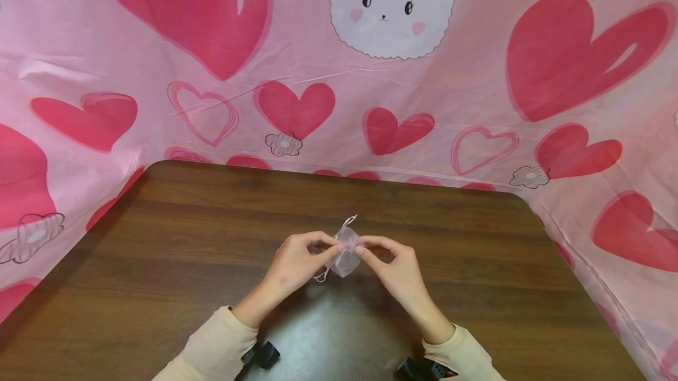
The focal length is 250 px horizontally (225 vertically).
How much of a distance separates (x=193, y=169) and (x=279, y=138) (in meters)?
0.251

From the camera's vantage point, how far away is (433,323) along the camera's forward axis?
1.023ft

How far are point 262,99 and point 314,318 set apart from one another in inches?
18.17

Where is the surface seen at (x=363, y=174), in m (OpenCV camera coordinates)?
(0.064, -0.045, 0.659)

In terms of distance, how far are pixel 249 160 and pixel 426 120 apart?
438 mm

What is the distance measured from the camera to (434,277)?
48.5 cm

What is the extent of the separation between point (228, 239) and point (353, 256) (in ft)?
0.891

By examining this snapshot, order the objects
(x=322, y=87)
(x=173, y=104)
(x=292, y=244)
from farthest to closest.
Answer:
1. (x=173, y=104)
2. (x=322, y=87)
3. (x=292, y=244)

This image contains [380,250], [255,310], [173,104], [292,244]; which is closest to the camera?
[255,310]

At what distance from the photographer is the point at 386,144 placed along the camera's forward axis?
558 millimetres

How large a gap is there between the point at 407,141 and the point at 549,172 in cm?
37.4

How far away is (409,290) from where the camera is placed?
12.76 inches

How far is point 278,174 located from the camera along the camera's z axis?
2.147 feet

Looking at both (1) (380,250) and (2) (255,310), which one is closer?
(2) (255,310)

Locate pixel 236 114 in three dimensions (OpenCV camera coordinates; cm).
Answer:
(-21.6, -17.6, 51.6)

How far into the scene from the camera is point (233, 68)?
43.6 cm

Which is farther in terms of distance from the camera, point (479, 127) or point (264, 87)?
point (479, 127)

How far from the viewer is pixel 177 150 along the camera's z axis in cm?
61.3

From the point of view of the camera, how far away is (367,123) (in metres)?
0.515

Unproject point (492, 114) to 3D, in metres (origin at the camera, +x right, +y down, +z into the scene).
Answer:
(0.312, -0.170, 0.502)

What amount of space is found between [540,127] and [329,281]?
1.853ft

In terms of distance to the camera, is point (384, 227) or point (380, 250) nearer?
point (380, 250)

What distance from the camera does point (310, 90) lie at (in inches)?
18.49
